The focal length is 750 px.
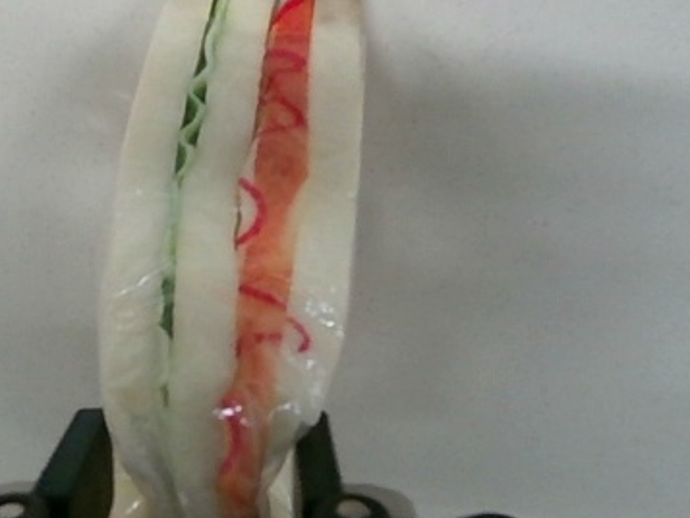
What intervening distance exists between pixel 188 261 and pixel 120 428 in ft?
0.107

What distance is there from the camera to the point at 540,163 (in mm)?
204

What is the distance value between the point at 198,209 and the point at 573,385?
141mm

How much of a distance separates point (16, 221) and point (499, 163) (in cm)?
13.3

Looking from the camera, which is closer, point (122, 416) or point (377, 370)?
point (122, 416)

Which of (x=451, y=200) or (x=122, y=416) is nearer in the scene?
(x=122, y=416)

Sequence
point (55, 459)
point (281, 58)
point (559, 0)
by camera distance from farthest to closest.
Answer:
1. point (559, 0)
2. point (281, 58)
3. point (55, 459)

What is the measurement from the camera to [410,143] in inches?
7.85

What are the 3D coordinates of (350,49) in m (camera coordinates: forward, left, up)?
(0.164, -0.001, 0.046)

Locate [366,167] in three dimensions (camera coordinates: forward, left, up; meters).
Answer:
(0.201, -0.005, 0.025)

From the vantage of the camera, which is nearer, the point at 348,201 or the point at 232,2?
the point at 348,201

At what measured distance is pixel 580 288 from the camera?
0.221 meters

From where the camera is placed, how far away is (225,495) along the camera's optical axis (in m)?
0.136

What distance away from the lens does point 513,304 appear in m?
0.222

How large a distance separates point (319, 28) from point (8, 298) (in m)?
0.119

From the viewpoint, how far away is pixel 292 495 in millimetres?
145

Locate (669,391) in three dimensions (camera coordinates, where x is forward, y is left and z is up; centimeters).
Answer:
(23.7, -9.5, -3.9)

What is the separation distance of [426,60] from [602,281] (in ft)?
0.268

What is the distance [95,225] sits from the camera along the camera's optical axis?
202mm

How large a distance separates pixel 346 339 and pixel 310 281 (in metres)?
0.082

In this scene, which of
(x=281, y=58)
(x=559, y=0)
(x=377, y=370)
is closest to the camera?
(x=281, y=58)

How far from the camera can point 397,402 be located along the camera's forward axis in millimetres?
233

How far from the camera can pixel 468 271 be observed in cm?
21.6
